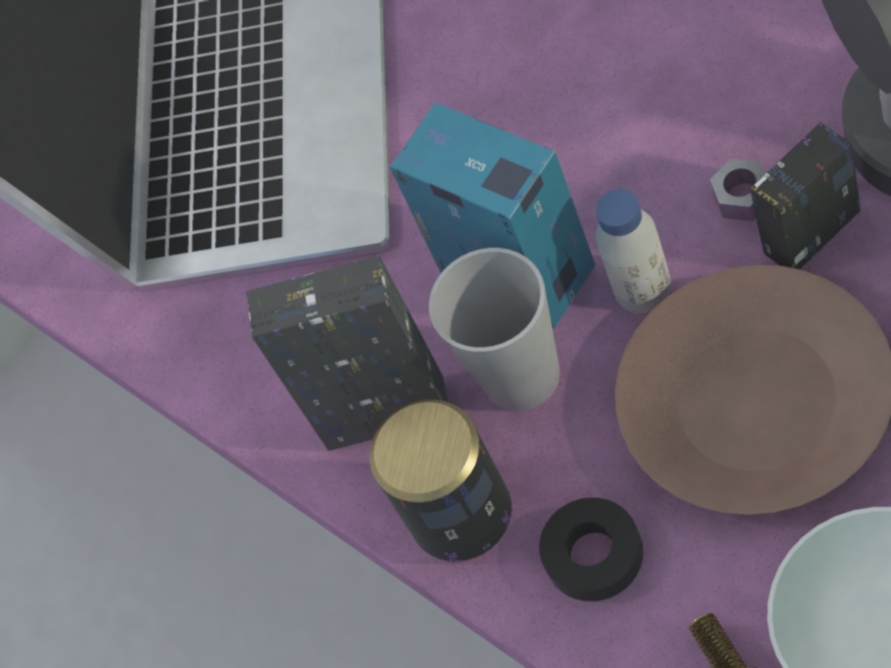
Q: How far are the cup at 492,316 and the box at 345,349 from each other? Reply in plain English.
A: Around 0.4 ft, point to point.
Q: how far away is the box at 345,349 from the camera in this shot
Reply in plain English.
A: Roughly 4.5 ft.
Q: From the camera's viewpoint, is the point at 807,642 closer in than the point at 150,408?
A: yes
Q: Measure how far the point at 295,384 and the can at 441,480 are from each other. Reply in plain English.
A: About 0.4 ft, straight-line.
Q: What's the depth of the cup at 492,316 in this frame? Reply in plain English.
A: 4.8 ft from the camera.
Q: From the camera, how far is the can at 441,480? Reply in plain English.
A: 4.4 ft from the camera.
Q: what depth is the point at 679,625 at
Reply in plain English.
A: I'd say 4.5 ft.
Q: depth from camera for the point at 415,447
Reply in plain English.
A: It's roughly 4.5 ft from the lens.
